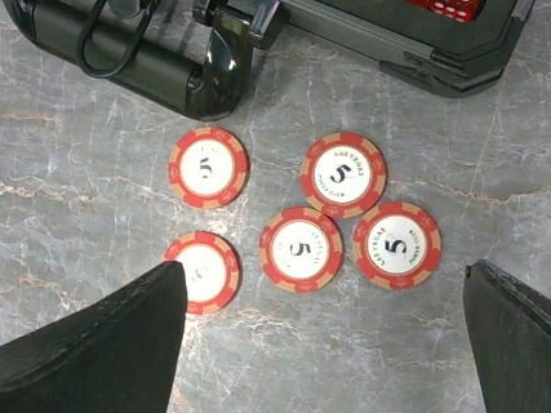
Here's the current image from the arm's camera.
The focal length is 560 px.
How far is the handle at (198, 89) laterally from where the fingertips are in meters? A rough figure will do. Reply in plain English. With respect to the gripper tips, the lateral displacement of the handle at (198, 89) is 0.06m to the left.
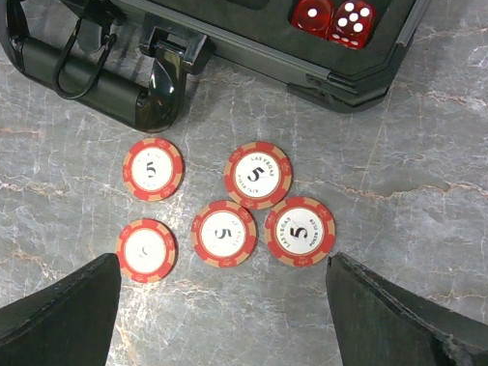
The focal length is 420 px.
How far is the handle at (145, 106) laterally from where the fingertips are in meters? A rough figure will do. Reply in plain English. With respect to the gripper tips, the lateral displacement of the handle at (145, 106) is 0.05m to the left.
